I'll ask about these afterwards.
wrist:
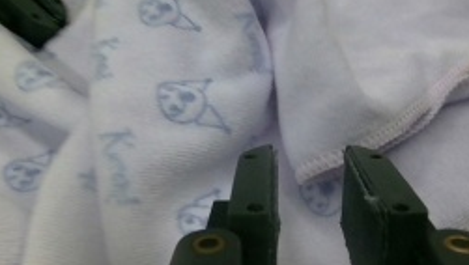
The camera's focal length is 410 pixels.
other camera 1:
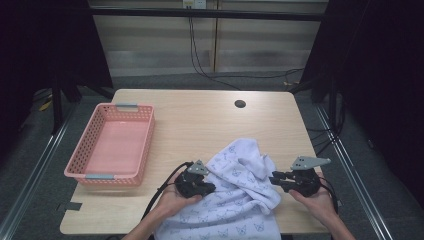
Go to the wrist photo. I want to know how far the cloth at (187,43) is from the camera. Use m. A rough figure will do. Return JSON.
{"result_m": 0.18}

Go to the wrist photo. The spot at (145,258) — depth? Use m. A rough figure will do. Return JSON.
{"result_m": 0.14}

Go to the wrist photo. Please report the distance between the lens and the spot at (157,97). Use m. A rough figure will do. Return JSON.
{"result_m": 0.16}

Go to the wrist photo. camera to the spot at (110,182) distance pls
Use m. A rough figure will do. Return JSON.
{"result_m": 0.14}

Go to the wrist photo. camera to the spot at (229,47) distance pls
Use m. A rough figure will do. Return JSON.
{"result_m": 0.18}

